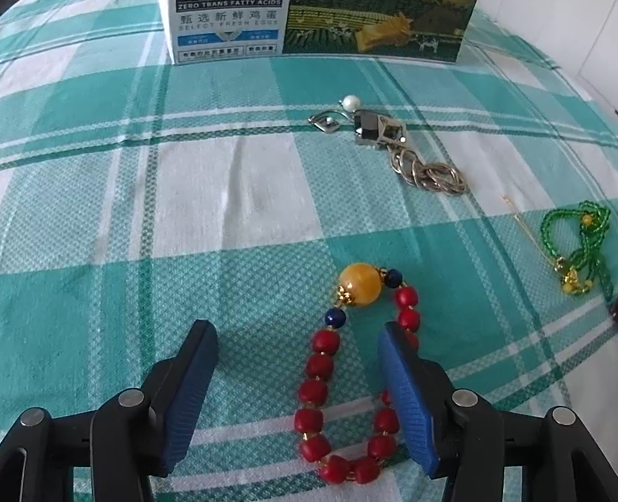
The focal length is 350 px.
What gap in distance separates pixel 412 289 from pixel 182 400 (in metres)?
0.098

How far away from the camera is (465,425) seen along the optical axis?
0.068 meters

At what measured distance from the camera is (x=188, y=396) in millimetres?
86

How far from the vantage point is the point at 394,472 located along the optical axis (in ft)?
0.349

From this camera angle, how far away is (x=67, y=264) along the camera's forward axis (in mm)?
128

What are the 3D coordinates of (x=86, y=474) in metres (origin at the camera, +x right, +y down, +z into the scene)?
(-0.075, 0.078, 0.085)

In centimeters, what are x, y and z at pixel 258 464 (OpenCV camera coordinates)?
(-1.6, 7.2, 10.2)

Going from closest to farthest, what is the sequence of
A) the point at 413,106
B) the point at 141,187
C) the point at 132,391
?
the point at 132,391 → the point at 141,187 → the point at 413,106

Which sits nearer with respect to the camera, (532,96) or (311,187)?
(311,187)

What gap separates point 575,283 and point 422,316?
0.353 feet

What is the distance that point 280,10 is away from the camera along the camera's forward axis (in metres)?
0.215

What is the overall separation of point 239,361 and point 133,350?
4.0 cm

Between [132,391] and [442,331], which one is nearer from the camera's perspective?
[132,391]

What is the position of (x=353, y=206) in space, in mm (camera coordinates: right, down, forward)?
(22, -21, 171)

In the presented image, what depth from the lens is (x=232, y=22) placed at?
21.2 centimetres

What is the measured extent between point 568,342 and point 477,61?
0.327m

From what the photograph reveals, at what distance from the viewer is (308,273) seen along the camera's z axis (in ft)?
0.478

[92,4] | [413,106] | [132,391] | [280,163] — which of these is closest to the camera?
[132,391]

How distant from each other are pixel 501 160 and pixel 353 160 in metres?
0.119

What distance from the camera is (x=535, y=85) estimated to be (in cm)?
33.7

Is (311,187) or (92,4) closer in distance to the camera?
(311,187)

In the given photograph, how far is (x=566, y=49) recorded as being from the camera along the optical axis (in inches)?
54.48

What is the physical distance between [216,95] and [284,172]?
8.2cm
